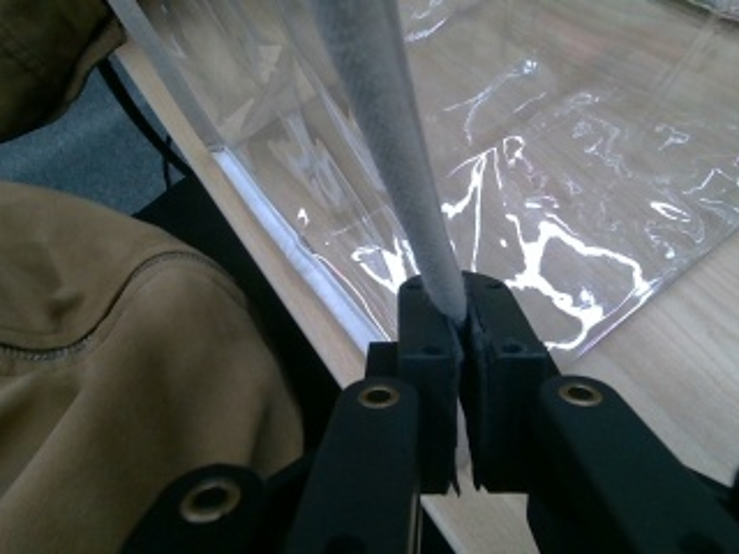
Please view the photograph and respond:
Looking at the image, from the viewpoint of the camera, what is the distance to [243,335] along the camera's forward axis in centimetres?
22.8

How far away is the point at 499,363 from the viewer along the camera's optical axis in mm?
76

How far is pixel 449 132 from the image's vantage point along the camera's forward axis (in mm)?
246

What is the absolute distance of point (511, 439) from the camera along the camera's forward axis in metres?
0.078

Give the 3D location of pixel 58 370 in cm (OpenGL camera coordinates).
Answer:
(-12.9, -3.9, -21.9)

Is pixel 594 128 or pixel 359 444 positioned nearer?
pixel 359 444

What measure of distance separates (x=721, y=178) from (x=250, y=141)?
22.6 centimetres

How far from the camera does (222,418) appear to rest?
0.203m

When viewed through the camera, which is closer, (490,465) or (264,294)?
(490,465)

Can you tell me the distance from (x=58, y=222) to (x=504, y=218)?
0.223 metres

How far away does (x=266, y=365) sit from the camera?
0.222 m

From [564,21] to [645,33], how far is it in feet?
0.139

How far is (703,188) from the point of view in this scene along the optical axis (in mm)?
198

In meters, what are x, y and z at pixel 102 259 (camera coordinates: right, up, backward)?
(-0.126, 0.008, -0.248)

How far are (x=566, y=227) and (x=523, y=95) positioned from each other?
0.270ft

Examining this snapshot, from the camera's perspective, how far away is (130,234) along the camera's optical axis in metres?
0.255

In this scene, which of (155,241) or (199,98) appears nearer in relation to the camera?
(155,241)

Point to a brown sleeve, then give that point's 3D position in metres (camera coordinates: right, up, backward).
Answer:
(68, 370), at (-0.126, -0.039, -0.218)
